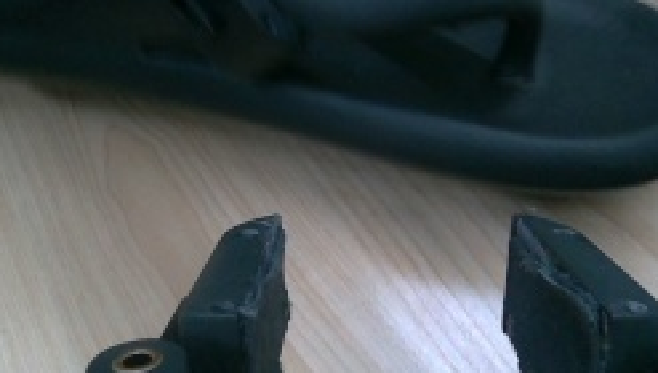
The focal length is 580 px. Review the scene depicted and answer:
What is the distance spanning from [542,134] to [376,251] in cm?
6.0

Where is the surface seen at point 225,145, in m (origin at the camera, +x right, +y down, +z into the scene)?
(-0.038, -0.015, 0.219)

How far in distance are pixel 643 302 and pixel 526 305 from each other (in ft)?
0.072

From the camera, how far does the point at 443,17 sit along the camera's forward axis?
6.13 inches

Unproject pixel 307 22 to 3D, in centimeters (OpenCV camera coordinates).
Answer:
(-0.5, -3.9, 14.3)

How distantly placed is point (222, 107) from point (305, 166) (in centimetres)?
3.4

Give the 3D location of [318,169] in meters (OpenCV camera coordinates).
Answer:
(-0.003, -0.006, 0.204)

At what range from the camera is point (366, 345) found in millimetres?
164

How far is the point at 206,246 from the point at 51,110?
10.5 centimetres

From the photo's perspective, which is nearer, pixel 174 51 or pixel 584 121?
pixel 584 121

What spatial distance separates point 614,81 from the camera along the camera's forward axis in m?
0.180

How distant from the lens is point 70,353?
18.1cm

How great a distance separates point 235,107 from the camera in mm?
191

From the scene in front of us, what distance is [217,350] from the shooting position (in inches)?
2.74

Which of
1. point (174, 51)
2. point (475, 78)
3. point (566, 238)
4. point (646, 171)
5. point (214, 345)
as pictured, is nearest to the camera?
point (214, 345)

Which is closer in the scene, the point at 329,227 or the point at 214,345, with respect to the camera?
the point at 214,345

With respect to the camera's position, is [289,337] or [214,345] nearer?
[214,345]

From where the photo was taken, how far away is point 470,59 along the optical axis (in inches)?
7.22

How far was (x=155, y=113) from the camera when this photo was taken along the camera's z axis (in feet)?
0.772

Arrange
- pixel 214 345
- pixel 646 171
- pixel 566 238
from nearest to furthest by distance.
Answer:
pixel 214 345
pixel 566 238
pixel 646 171

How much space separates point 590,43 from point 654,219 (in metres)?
0.062

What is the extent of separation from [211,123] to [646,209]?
0.505 feet

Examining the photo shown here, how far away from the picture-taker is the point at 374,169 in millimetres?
200
